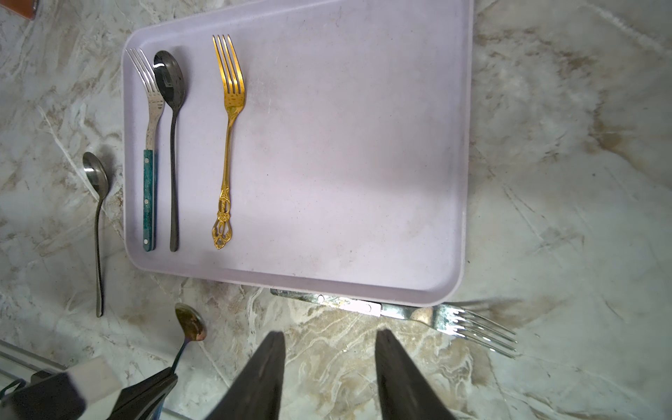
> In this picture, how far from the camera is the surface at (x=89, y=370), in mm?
150 mm
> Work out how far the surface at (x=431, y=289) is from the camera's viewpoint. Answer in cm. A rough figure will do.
21 cm
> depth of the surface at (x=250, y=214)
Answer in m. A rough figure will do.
0.26 m
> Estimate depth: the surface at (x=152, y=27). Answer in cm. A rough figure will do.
27 cm
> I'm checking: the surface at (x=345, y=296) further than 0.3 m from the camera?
no
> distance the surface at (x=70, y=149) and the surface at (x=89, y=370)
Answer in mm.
339 mm
